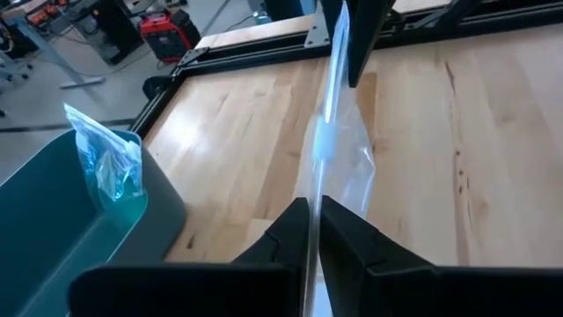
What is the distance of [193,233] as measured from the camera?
14.00 inches

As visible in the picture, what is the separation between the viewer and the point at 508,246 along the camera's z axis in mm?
244

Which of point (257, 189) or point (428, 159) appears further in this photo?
point (257, 189)

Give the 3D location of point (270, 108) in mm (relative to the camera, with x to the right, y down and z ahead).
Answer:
(-21, -86, 470)

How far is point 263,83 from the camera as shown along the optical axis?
0.526m

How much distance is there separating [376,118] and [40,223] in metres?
0.456

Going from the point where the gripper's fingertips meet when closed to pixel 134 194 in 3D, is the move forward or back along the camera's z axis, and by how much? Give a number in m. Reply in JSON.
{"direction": "forward", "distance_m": 0.188}

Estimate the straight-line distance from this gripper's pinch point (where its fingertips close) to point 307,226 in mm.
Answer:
30

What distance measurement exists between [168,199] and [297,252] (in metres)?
0.303

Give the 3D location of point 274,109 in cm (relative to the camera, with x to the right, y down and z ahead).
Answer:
(-1.5, -8.3, 46.6)

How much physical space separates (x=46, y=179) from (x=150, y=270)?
0.431 m

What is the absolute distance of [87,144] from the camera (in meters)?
0.323

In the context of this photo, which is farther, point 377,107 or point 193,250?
point 377,107

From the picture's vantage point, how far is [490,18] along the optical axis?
1.362 ft

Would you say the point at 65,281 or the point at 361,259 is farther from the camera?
the point at 65,281

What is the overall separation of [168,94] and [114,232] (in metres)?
0.312

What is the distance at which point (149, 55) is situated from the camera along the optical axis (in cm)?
309.9

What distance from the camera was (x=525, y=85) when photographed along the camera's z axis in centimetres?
34.4

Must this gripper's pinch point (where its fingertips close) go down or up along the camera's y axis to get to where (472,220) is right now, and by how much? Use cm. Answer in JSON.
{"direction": "down", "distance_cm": 3.7}

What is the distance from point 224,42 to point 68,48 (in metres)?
3.662

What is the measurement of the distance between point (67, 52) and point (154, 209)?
13.176 feet

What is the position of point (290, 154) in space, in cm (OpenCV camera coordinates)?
(1.0, -0.9, 39.2)

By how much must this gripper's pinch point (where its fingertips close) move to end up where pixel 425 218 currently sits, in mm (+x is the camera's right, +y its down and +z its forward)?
(131, 38, 172)

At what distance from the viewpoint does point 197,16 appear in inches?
126.50

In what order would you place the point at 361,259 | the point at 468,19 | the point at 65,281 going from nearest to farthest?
the point at 361,259
the point at 65,281
the point at 468,19

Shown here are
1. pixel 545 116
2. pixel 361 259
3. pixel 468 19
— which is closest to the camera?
pixel 361 259

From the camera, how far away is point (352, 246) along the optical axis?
0.067 meters
